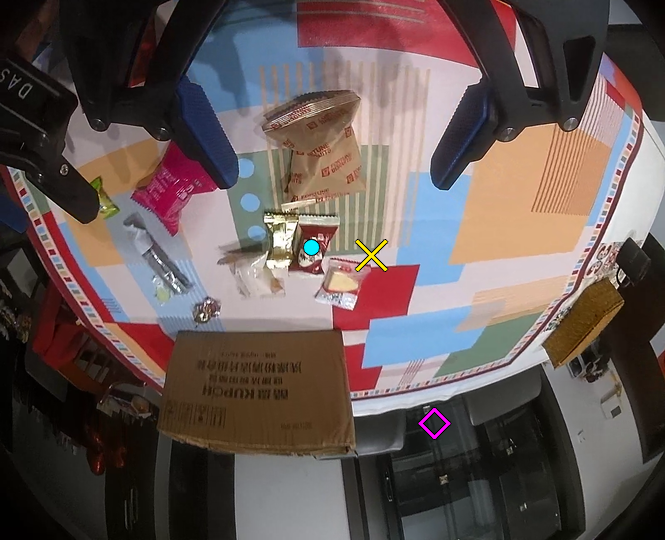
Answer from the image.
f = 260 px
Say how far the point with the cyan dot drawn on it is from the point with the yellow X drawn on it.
around 0.067 m

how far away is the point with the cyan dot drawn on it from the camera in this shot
around 0.217 m

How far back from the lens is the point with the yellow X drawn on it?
around 0.254 m

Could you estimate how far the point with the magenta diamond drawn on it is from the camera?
around 1.290 m

